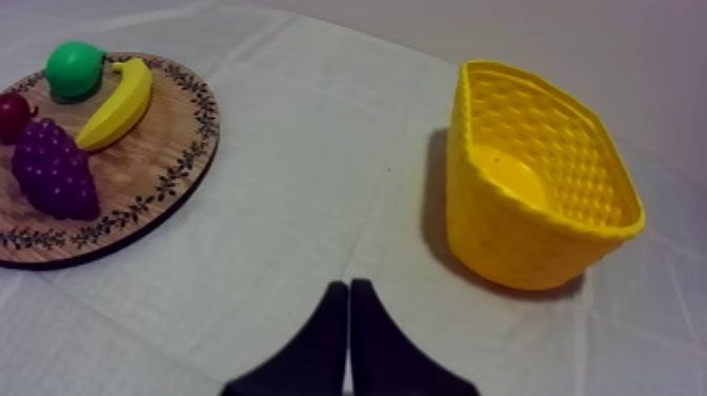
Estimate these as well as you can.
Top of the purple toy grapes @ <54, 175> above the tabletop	5cm
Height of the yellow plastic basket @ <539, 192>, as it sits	10cm
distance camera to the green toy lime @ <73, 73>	33cm
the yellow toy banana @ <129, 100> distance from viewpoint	33cm
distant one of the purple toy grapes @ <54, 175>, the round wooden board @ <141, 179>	The round wooden board
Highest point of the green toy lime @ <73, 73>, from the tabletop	5cm
